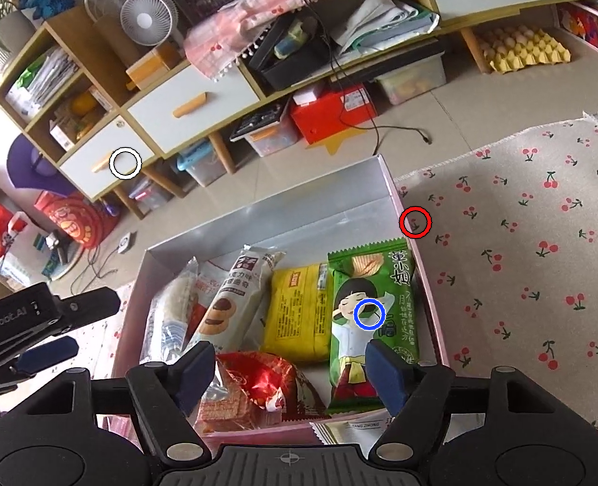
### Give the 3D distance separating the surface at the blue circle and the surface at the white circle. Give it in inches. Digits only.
44.0

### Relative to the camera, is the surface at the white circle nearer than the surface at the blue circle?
No.

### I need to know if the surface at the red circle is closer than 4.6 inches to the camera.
No.

